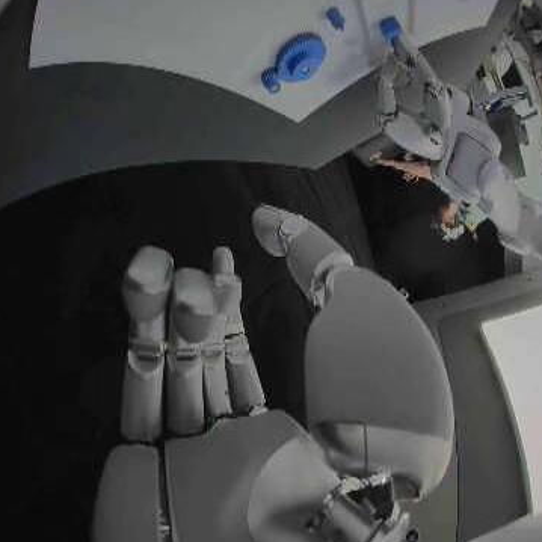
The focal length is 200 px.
In terms of distance to the camera, between the point at column 210, row 123 and the point at column 165, row 126 the larger belongs to the point at column 210, row 123.
In terms of distance to the camera, between the point at column 117, row 136 and the point at column 221, row 139 the larger belongs to the point at column 221, row 139.
In terms of distance to the camera, between the point at column 292, row 103 and the point at column 415, row 234 the larger belongs to the point at column 415, row 234.
The depth of the point at column 169, row 132 is 21.8 cm.
